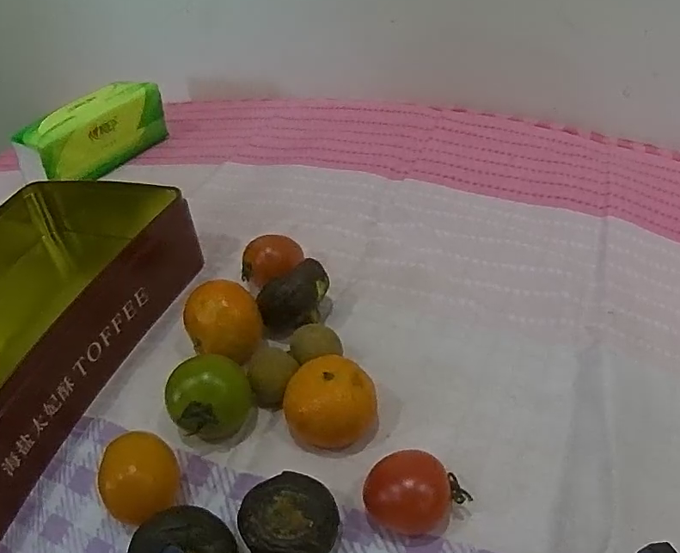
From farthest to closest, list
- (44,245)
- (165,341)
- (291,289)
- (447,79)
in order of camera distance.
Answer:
1. (447,79)
2. (44,245)
3. (165,341)
4. (291,289)

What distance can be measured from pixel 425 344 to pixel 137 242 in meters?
0.163

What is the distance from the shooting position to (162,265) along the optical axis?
29.6cm

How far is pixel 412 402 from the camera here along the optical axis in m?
0.232

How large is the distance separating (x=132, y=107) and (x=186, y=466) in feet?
1.239

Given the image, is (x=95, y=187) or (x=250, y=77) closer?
(x=95, y=187)

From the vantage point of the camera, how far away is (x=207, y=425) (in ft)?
0.691

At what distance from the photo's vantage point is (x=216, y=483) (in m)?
0.208

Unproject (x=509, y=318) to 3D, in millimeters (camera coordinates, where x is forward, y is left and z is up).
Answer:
(267, -88, -20)

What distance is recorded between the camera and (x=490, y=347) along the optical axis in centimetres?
25.3

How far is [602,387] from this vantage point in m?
0.225

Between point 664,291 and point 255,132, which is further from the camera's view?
point 255,132

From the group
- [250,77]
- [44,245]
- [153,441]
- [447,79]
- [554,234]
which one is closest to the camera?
[153,441]

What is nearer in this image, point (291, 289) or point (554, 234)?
point (291, 289)

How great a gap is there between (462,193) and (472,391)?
17.7 cm

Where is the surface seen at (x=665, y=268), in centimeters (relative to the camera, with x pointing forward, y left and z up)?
(29.1, -20.2, 1.4)

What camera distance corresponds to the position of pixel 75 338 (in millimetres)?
236

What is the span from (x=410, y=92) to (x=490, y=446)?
15.12 inches

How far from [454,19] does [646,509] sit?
423 millimetres

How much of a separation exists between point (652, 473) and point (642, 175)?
28.1 cm

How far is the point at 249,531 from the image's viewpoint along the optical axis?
170 millimetres

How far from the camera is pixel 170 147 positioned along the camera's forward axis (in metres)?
0.494

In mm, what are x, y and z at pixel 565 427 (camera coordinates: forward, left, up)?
(212, -99, -64)
